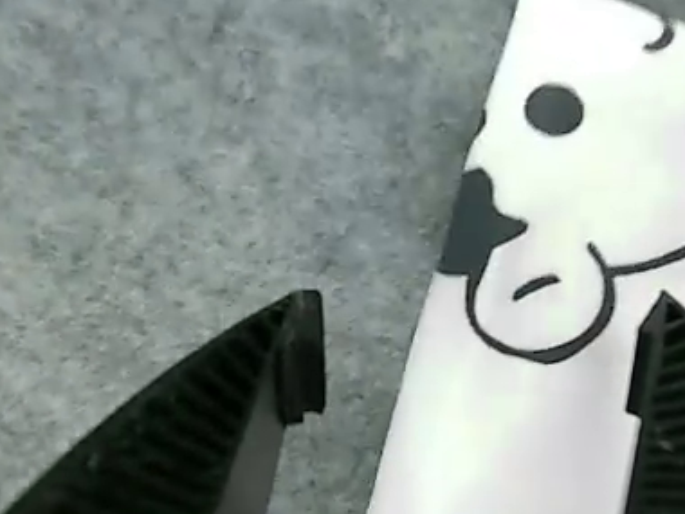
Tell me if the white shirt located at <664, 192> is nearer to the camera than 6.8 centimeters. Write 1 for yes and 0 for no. 0
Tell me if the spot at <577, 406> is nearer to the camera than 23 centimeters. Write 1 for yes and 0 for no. 1
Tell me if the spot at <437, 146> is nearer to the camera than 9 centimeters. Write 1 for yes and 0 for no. 0
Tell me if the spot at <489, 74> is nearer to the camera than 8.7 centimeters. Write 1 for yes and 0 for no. 0
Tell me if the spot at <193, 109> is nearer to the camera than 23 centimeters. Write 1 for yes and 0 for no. 1
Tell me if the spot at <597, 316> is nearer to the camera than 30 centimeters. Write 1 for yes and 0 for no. 1
